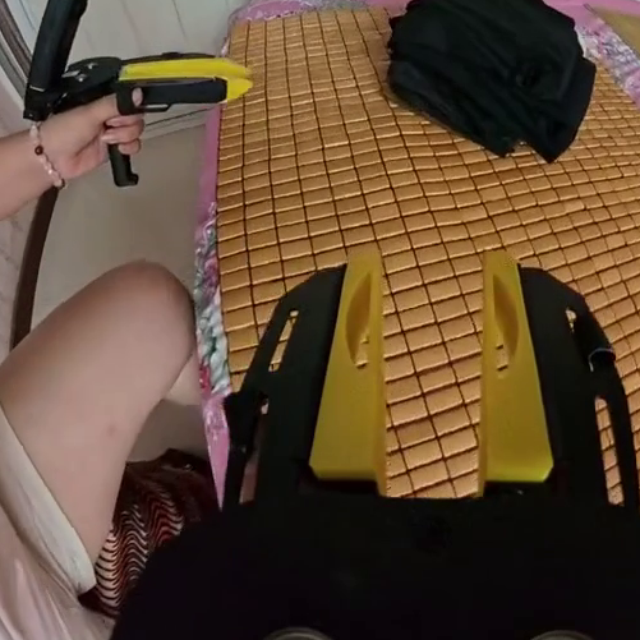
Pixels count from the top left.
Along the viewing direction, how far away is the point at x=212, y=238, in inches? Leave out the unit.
16.5

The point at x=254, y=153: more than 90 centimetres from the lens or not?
nope

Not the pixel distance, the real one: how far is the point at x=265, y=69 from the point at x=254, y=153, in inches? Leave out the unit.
7.9

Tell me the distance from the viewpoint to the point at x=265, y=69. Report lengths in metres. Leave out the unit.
0.512

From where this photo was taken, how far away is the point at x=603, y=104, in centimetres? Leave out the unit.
41.2

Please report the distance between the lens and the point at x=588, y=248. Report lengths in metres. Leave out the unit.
0.344

